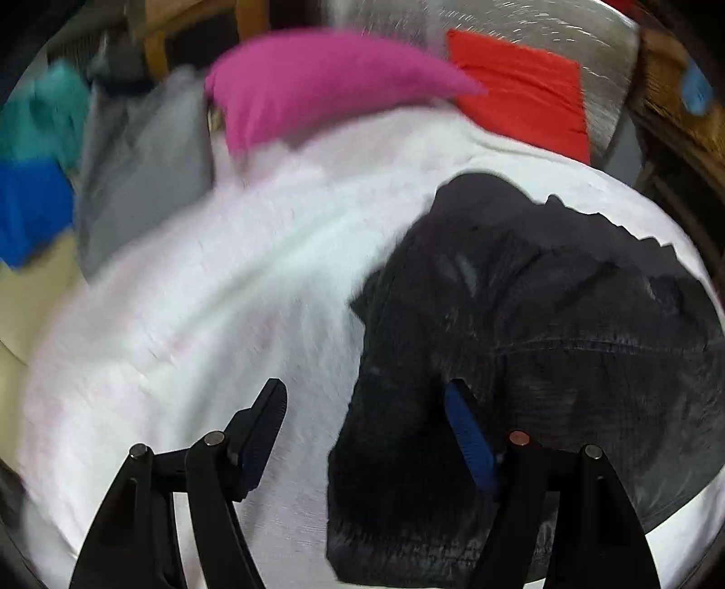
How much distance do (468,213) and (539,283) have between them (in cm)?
8.4

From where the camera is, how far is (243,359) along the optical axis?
0.633 ft

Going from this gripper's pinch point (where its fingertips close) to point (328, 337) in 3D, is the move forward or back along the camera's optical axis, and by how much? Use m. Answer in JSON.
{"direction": "forward", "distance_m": 0.072}

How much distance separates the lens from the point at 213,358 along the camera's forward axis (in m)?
0.19

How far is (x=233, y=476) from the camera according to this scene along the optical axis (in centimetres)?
6.3

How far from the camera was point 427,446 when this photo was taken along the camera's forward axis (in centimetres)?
10.6

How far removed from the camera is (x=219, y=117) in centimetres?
33.5

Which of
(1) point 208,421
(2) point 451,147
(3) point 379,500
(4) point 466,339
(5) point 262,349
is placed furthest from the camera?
(2) point 451,147

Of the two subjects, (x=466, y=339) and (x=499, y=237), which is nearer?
(x=466, y=339)

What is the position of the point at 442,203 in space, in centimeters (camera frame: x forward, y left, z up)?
(22.2, -6.9, 9.3)

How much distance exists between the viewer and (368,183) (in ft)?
1.09

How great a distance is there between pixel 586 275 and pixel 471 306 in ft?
0.36

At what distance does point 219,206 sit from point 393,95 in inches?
11.59

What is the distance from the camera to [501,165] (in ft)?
1.21

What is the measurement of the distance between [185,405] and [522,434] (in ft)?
0.70

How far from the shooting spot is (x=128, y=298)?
0.792ft

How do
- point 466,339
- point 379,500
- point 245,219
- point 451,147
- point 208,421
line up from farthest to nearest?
1. point 451,147
2. point 245,219
3. point 208,421
4. point 466,339
5. point 379,500

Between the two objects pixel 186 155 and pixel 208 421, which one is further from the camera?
pixel 186 155

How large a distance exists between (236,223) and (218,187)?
14.0 centimetres

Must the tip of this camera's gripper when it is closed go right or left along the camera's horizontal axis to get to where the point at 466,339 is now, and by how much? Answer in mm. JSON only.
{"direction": "right", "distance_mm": 56}

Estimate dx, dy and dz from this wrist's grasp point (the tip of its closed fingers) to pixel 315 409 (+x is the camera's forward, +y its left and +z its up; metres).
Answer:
(0.041, 0.030, -0.030)

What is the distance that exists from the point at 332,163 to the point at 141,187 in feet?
1.03

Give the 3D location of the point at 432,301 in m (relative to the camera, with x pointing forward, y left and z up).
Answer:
(0.150, -0.039, 0.005)

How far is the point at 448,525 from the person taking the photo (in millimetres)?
85

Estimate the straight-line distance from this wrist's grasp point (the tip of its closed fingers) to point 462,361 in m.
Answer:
0.05

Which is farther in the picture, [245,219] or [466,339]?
[245,219]

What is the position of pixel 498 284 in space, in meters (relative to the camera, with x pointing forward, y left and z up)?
(0.167, -0.089, 0.017)
